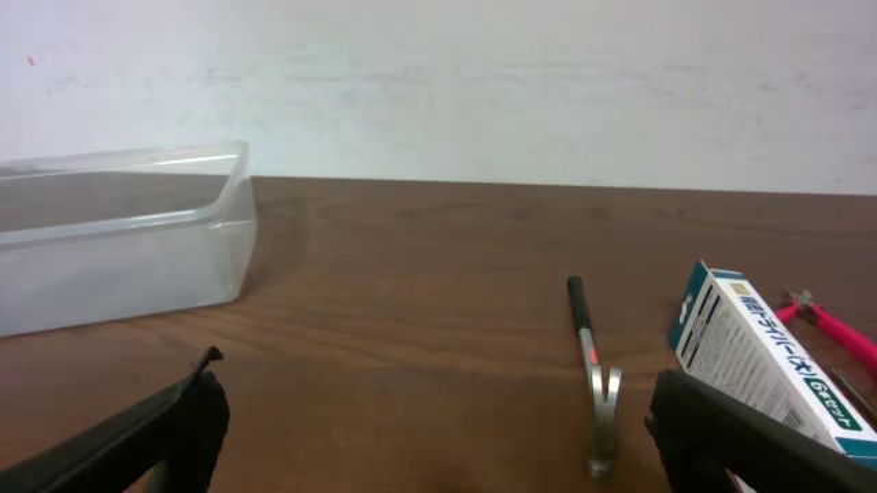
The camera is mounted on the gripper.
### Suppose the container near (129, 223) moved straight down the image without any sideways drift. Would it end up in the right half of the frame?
no

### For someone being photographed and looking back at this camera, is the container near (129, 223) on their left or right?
right

